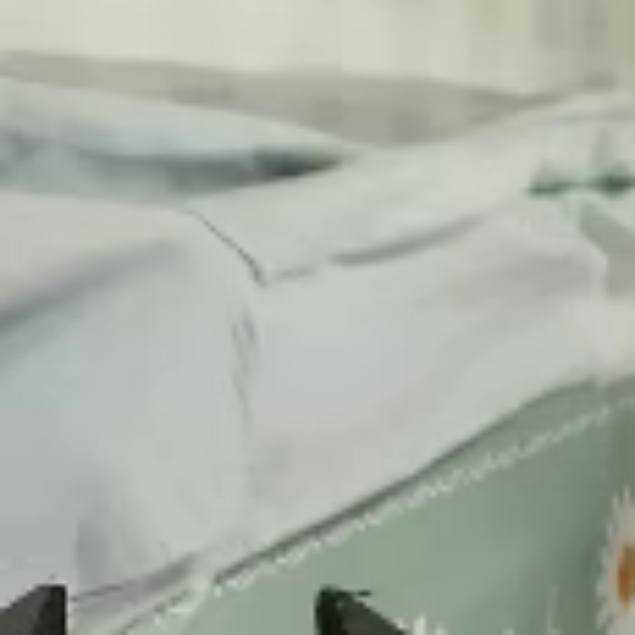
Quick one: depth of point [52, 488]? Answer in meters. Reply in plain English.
Point [52, 488] is at a depth of 0.373 meters.
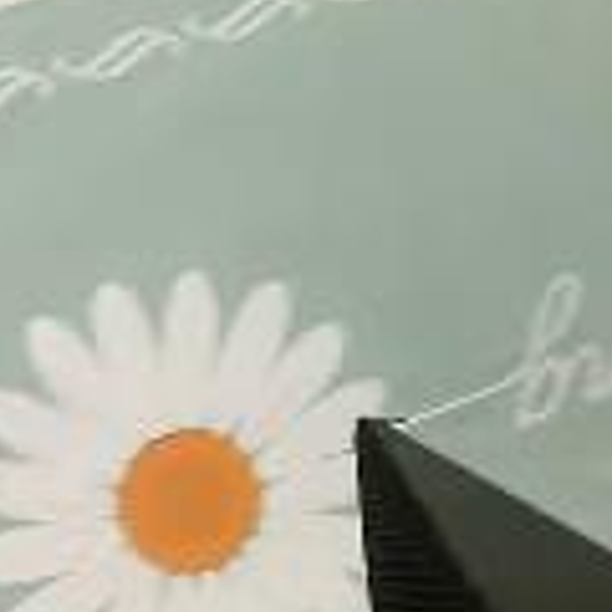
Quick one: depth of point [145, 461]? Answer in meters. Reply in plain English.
Point [145, 461] is at a depth of 0.310 meters.
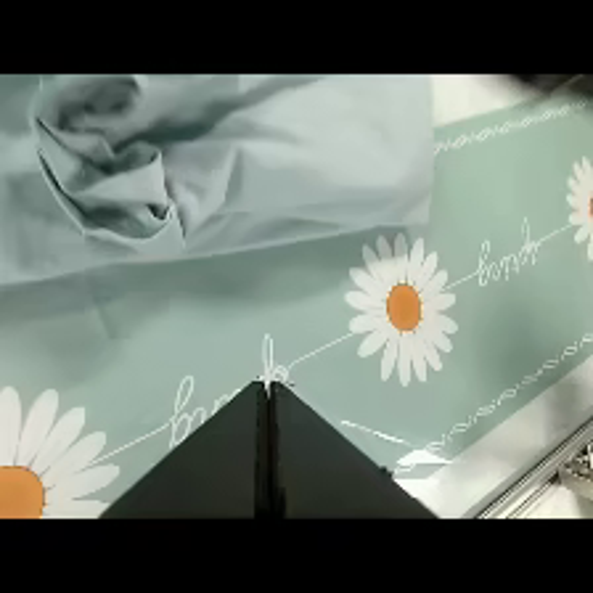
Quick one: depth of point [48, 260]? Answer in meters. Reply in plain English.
Point [48, 260] is at a depth of 0.358 meters.
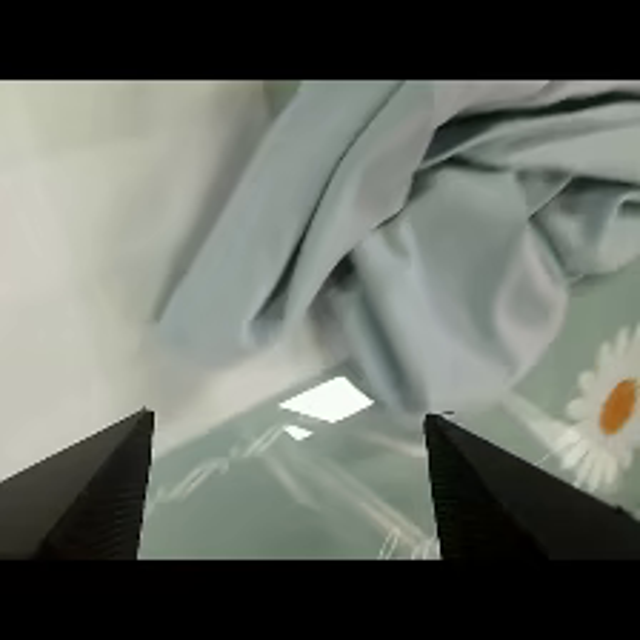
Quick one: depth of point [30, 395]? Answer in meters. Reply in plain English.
Point [30, 395] is at a depth of 0.238 meters.
